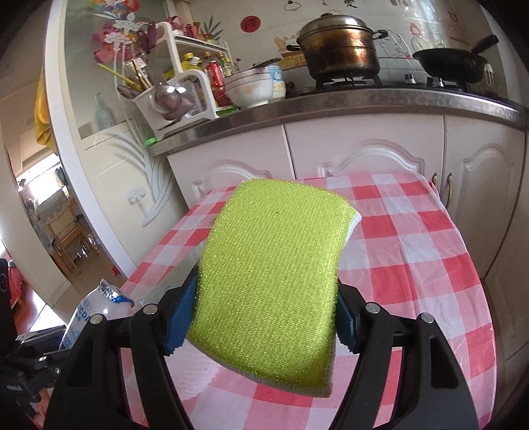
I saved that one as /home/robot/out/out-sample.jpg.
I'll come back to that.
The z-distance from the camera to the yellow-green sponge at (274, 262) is 10.2 centimeters.
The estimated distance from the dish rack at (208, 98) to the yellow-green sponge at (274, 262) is 50.4 centimeters.
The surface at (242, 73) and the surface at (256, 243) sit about 46.8 centimeters from each other.
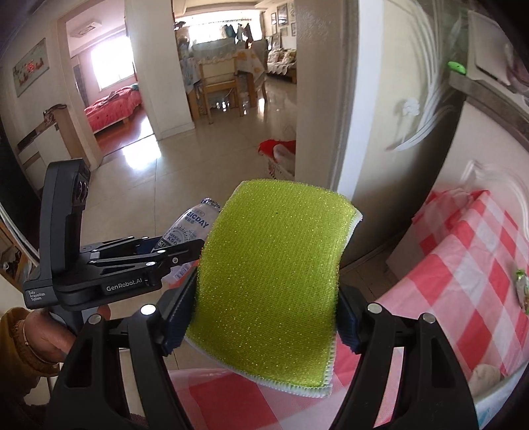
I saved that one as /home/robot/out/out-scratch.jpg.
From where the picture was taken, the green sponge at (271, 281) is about 9.5 centimeters away.
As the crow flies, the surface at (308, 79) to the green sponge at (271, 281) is 40.7 centimeters.
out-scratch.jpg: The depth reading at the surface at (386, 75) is 23.9 centimeters.
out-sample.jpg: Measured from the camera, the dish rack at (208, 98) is 45.3 centimeters away.
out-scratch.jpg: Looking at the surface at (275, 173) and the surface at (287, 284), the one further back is the surface at (275, 173).
